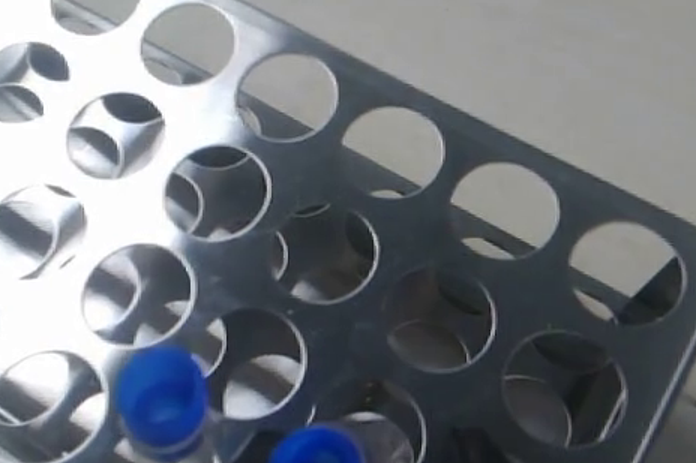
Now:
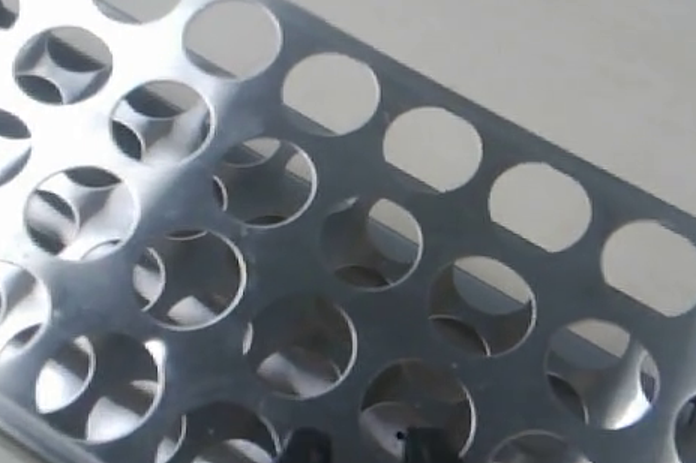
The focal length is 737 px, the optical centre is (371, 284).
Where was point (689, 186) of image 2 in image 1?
[681, 140]
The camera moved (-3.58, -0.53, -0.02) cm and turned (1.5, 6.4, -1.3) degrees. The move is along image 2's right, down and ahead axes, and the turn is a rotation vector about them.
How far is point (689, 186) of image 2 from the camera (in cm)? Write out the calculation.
Match in image 1: (681, 140)
Lens distortion: small
Without the rotation = (681, 140) rotated by (-1.5, -6.4, 1.3) degrees = (590, 171)
Shift in x = 590 − 689 = -99 px
Pixels from centre = 590 − 371 = 219 px
Depth = (focal length × move right − pixels from centre × move ahead) / shift = (737 × (-3.58) − 219 × (-0.02)) / (-99) = (-2638.46 − (-4.38)) / (-99) = -2634.08 / (-99) = 26.6 cm
